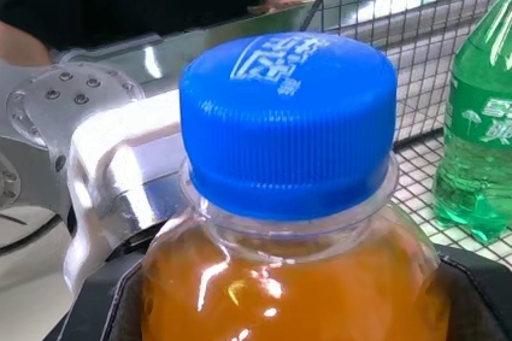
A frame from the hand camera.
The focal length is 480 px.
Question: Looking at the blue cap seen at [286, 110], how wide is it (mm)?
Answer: about 29 millimeters

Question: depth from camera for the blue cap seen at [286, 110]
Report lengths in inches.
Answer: about 2.2 inches

